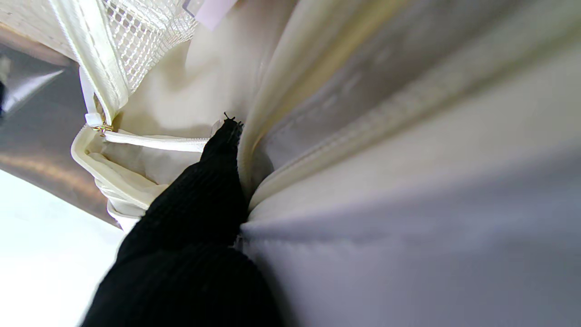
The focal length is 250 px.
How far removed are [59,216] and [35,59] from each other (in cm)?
30.9

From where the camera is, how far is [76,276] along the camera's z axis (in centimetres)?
34.1

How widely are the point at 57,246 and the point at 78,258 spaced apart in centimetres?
3.4

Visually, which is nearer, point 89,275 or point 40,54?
point 89,275

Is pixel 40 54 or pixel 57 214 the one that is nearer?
pixel 57 214

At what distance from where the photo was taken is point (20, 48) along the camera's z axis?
445 millimetres

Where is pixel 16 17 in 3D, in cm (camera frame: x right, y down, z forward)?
(-44.9, -25.7, 40.2)

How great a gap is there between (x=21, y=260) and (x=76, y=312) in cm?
10.6

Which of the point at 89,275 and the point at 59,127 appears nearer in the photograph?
the point at 89,275

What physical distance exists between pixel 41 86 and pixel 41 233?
10.29 inches

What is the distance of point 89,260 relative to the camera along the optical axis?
1.152ft

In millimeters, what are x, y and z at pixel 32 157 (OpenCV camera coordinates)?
(-392, -22, 380)

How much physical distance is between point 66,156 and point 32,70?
0.625ft

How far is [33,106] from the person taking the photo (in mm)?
410

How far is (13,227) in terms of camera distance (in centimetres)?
34.2

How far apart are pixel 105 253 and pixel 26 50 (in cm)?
41.3

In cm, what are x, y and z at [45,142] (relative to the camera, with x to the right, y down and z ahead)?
(-38.4, -4.6, 39.3)

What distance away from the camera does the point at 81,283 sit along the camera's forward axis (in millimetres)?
340

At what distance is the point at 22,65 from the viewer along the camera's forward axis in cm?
43.3

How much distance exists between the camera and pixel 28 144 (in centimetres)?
38.6

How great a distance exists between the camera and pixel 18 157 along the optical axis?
374 millimetres
